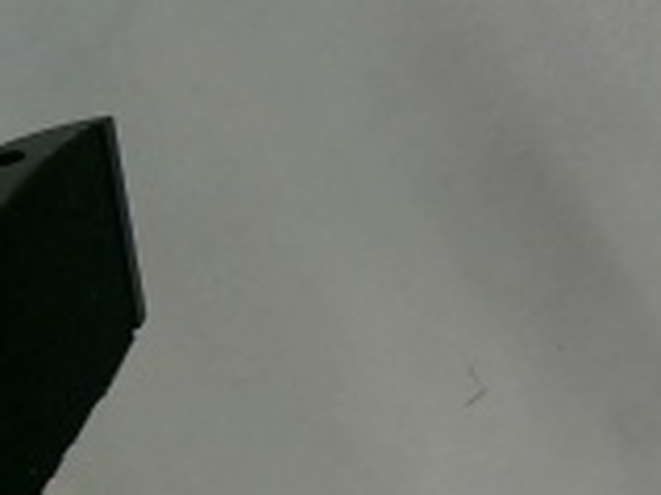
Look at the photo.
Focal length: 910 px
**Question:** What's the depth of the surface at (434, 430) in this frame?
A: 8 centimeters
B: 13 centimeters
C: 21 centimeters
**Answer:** C

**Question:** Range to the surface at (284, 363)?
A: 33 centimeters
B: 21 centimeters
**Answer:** B

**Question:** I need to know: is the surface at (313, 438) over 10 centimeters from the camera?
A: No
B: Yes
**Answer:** B

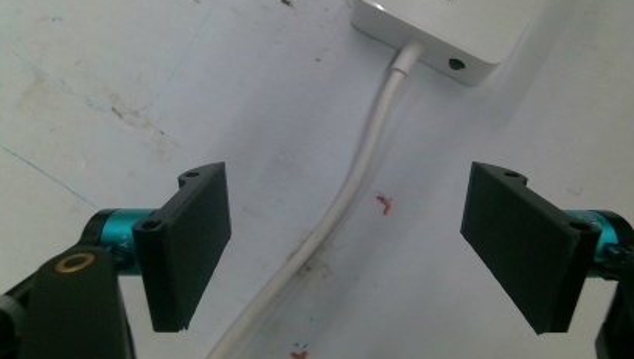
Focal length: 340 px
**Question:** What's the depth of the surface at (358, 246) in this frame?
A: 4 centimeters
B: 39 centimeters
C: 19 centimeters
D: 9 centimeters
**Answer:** C

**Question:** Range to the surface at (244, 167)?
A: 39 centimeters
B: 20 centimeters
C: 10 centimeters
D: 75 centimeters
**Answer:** B

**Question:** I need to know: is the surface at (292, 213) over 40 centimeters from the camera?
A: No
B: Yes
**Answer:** A

